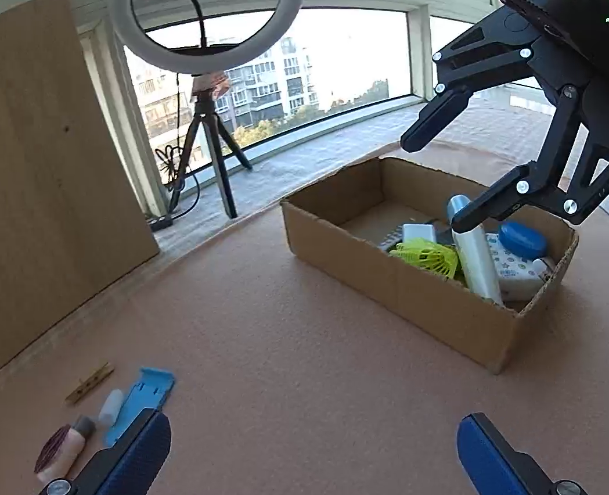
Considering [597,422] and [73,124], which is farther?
[73,124]

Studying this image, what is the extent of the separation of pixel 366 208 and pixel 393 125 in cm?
47.0

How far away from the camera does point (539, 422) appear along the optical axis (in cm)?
18.7

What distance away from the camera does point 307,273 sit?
36.4 centimetres

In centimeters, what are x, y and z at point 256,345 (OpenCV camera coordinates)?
(-4.0, 8.1, 29.1)

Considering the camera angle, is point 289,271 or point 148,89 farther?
point 148,89

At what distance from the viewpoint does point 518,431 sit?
186mm

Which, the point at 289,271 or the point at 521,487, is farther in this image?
the point at 289,271

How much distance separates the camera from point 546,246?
28.4 centimetres

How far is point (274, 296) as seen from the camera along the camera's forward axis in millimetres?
342

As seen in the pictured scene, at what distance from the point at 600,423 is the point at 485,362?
0.109 meters

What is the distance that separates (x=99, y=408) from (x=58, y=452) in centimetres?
6.0

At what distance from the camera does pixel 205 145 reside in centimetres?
63.4

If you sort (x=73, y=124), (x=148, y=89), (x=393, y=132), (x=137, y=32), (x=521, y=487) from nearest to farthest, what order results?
(x=521, y=487), (x=73, y=124), (x=137, y=32), (x=148, y=89), (x=393, y=132)

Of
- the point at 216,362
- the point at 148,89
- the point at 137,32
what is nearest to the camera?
the point at 216,362

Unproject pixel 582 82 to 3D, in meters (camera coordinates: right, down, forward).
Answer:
(0.142, -0.095, 0.131)

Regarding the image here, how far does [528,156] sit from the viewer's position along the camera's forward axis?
603 mm

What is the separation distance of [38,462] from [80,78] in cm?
41.7

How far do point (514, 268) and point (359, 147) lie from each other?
0.477 metres

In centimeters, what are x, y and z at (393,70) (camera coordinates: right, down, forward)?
(25.8, -54.5, 96.8)

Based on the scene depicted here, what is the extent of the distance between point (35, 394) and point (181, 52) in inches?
18.44

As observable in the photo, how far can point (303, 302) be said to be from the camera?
0.327 m

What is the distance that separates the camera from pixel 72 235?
37.3cm
